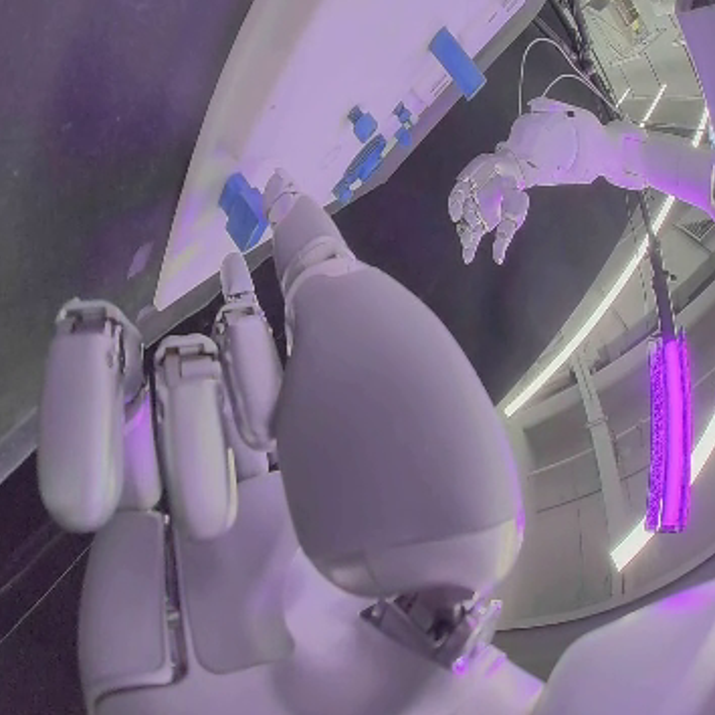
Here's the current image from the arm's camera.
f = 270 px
closest to lens, the surface at (431,97) or the surface at (334,5): The surface at (334,5).
the surface at (164,41) range from camera: 0.04 m.
the surface at (469,37) depth estimate: 0.18 m.
straight-line distance the surface at (356,79) to the surface at (91,148): 0.11 m.
3D distance between the surface at (334,5) and the surface at (164,41): 0.05 m.
